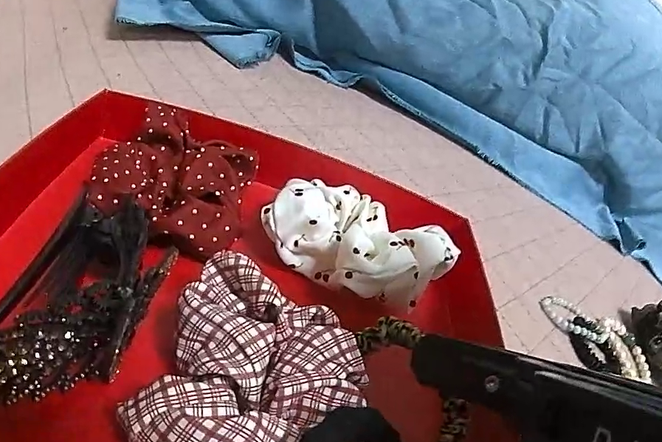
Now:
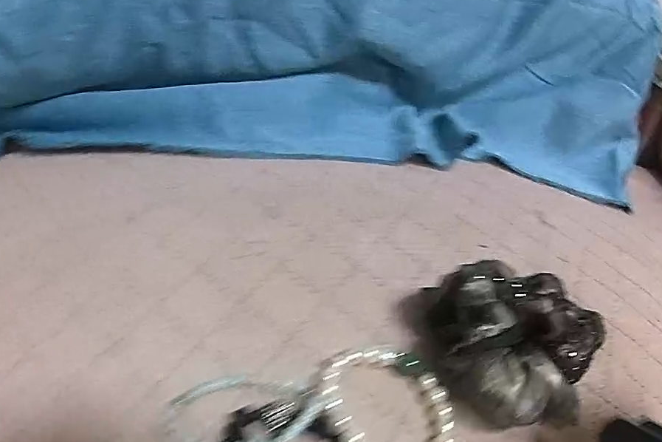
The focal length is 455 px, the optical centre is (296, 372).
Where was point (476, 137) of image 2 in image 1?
[644, 244]
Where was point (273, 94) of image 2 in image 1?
[546, 160]
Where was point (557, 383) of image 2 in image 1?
out of view
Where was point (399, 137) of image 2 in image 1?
[602, 223]
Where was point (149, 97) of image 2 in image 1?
[476, 116]
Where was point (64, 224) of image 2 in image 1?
[441, 166]
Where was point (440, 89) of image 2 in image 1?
[629, 205]
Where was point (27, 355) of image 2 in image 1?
hidden
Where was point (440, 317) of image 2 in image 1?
[648, 321]
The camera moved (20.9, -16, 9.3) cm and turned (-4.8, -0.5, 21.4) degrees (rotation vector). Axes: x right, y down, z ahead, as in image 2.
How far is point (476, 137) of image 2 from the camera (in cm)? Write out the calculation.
In image 1: (644, 244)
Lens distortion: too large to triangulate
Depth by eye ≈ 34.0 cm
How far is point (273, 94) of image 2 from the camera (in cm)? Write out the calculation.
In image 1: (546, 160)
Lens distortion: too large to triangulate
Depth by eye ≈ 33.3 cm
